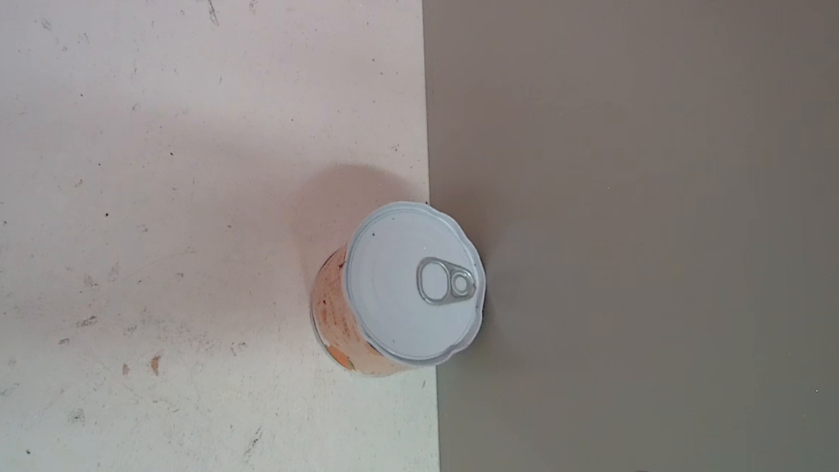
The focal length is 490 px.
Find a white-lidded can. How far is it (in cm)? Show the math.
Pixel: (400, 286)
Opposite edges: (353, 234), (445, 360)
Span in the image = sqrt((445 - 353)^2 + (360 - 234)^2) = 156 px
True span ≈ 7.0 cm
Depth = focal length * true span / span in the image = 490 * 7.0 / 156 = 22.0 cm
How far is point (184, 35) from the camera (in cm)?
29.1
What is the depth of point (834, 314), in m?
0.12
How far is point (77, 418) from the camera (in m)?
0.21
